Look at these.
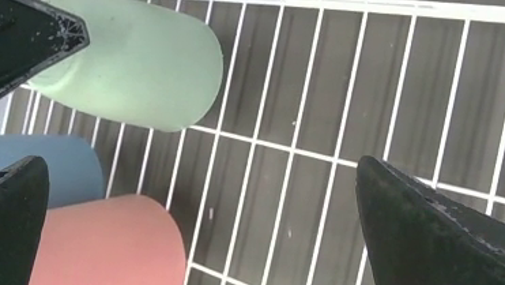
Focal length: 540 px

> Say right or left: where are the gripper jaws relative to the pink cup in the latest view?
right
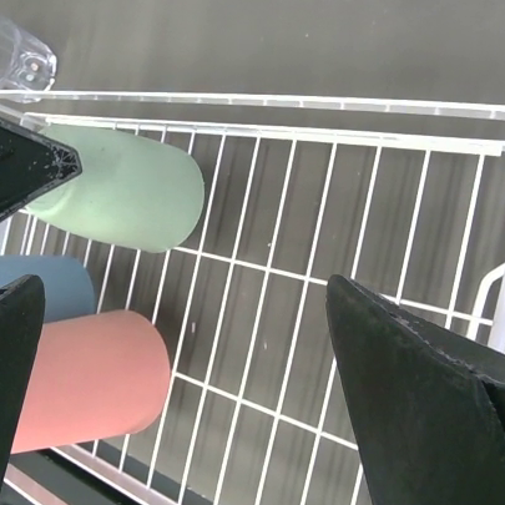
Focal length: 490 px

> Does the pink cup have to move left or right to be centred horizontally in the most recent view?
right
